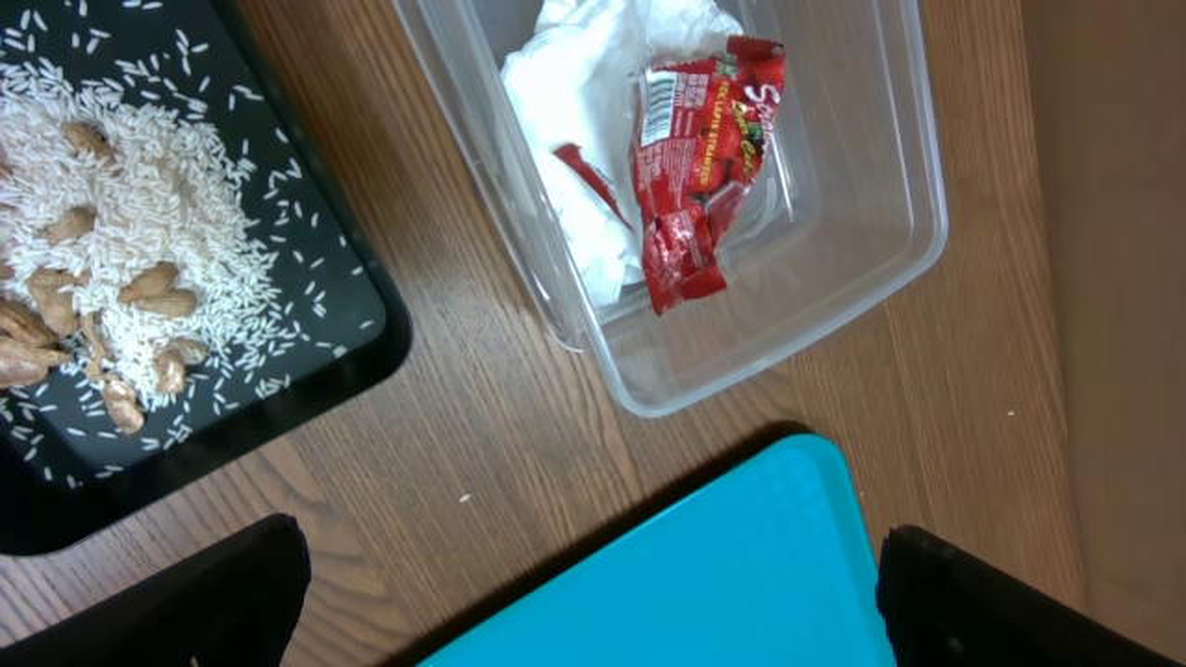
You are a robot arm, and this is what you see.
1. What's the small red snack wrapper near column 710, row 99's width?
6.0 centimeters
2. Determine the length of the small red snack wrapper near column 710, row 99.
11.3 centimeters
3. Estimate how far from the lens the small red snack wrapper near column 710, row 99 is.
26.7 centimeters
